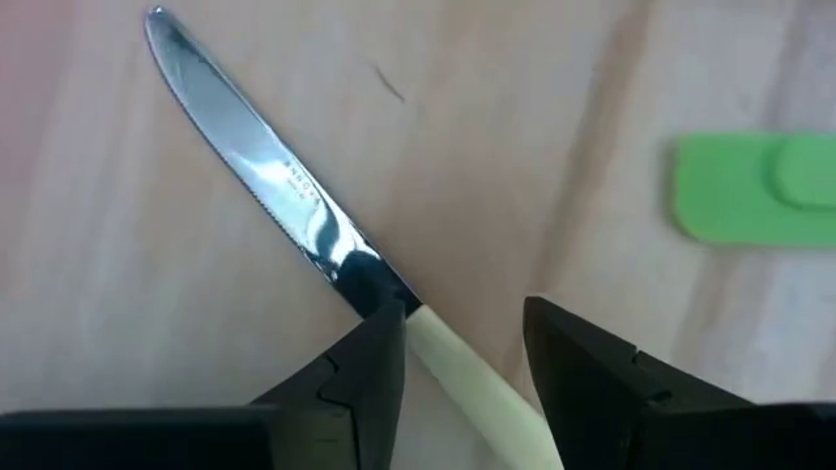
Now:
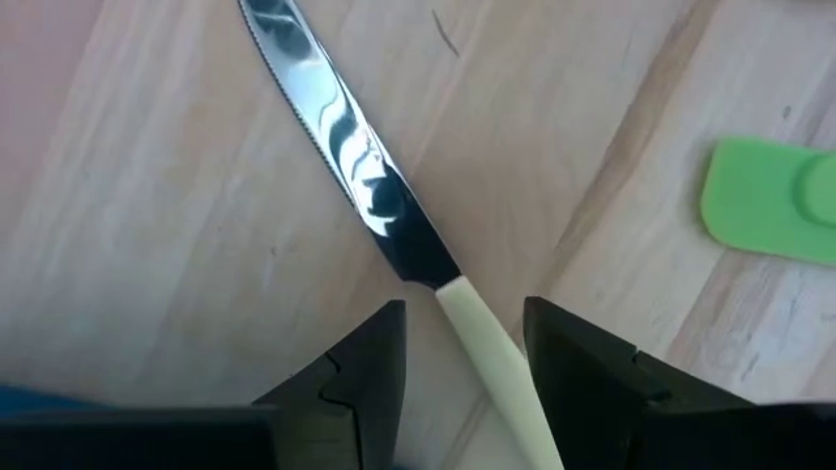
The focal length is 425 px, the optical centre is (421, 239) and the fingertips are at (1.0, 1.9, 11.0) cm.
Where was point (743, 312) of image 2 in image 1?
[741, 310]
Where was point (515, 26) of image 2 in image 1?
[455, 64]
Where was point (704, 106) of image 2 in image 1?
[659, 109]
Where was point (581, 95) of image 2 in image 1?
[532, 116]
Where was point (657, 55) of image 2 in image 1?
[601, 64]
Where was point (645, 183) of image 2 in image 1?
[615, 192]
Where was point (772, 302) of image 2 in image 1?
[769, 295]
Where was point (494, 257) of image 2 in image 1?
[471, 293]
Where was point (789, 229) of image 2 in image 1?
[771, 217]
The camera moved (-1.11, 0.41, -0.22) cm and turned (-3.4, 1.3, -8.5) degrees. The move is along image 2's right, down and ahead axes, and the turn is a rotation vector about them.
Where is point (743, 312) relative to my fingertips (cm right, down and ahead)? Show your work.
Match in image 1: (741, 310)
Lens distortion: small
Corrected for the turn = (741, 310) rotated by (3.4, -1.3, 8.5) degrees = (711, 328)
Shift in x = 711 - 743 = -32 px
Pixels from centre = 711 - 421 = 290 px
Depth = (focal length · move right - pixels from centre · move ahead) / shift = (425 · (-1.11) - 290 · (-0.22)) / (-32) = (-471.75 - (-63.8)) / (-32) = -407.95 / (-32) = 12.7 cm
Right of the camera ≈ 9.8 cm
Down from the camera ≈ 2.2 cm
From the fingertips = (right, down, depth) - fingertips = (9.8, 2.2, 12.7) - (1.0, 1.9, 11.0) = (8.8, 0.3, 1.7) cm
Would closing now pinch that exact spot? no
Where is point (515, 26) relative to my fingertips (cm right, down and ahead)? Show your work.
Match in image 1: (455, 64)
Lens distortion: small
Corrected for the turn = (455, 64) rotated by (3.4, -1.3, 8.5) degrees = (474, 41)
Shift in x = 474 - 515 = -41 px
Pixels from centre = 474 - 421 = 53 px
Depth = (focal length · move right - pixels from centre · move ahead) / shift = (425 · (-1.11) - 53 · (-0.22)) / (-41) = (-471.75 - (-11.66)) / (-41) = -460.09 / (-41) = 11.2 cm
Right of the camera = (x - centre x) · depth / focal length = (515 - 421) · 11.2 / 425 = 2.5 cm
Down from the camera = (y - centre y) · depth / focal length = (26 - 239) · 11.2 / 425 = -5.6 cm
From the fingertips = (right, down, depth) - fingertips = (2.5, -5.6, 11.2) - (1.0, 1.9, 11.0) = (1.5, -7.5, 0.2) cm
Would closing now pinch that exact spot? no
